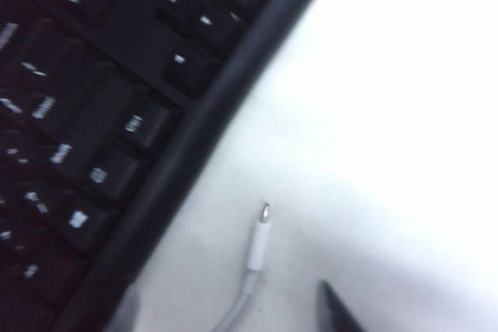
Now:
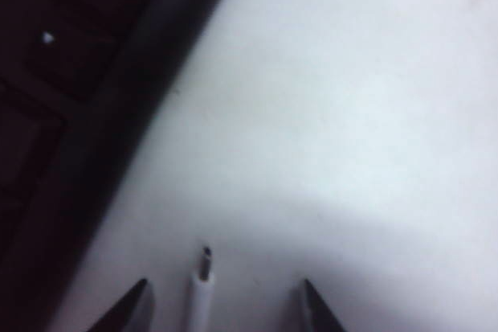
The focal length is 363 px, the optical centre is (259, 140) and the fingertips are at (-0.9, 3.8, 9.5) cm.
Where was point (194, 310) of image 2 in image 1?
[255, 243]
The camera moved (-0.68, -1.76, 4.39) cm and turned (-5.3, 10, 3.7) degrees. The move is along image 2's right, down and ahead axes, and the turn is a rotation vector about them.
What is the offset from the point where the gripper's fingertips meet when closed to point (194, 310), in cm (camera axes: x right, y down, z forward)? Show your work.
Same point in image 1: (255, 243)
Lens distortion: small
With the camera's turn undone = (255, 243) rotated by (5.3, -10, -3.7) degrees = (197, 211)
Parallax in y = 211 − 310 = -99 px
Pixels from centre = 211 − 140 = 71 px
Depth = (focal length × move down − pixels from centre × move ahead) ÷ parallax = (363 × (-1.76) − 71 × 4.39) ÷ (-99) = (-638.88 − 311.69) ÷ (-99) = -950.57 ÷ (-99) = 9.6 cm
Right of the camera = (x − centre x) × depth ÷ focal length = (194 − 259) × 9.6 ÷ 363 = -1.7 cm
Down from the camera = (y − centre y) × depth ÷ focal length = (310 − 140) × 9.6 ÷ 363 = 4.5 cm
Offset = (right, down, depth) − fingertips = (-1.7, 4.5, 9.6) − (-0.9, 3.8, 9.5) = (-0.8, 0.7, 0.1) cm
Would closing now pinch that exact spot? yes
